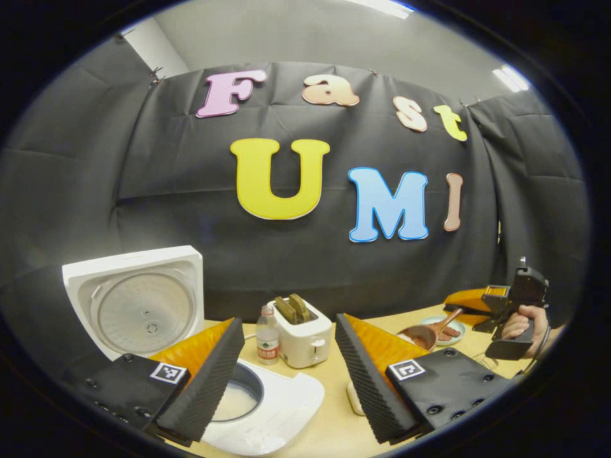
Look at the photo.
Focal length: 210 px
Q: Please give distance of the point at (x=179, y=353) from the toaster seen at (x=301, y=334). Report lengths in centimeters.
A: Just about 44 centimeters.
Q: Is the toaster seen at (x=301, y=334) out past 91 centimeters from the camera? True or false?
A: false
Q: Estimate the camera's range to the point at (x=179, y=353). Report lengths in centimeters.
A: 8 centimeters, roughly.
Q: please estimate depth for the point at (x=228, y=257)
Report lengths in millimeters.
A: The depth is 682 millimeters.
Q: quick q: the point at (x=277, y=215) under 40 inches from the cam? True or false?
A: true
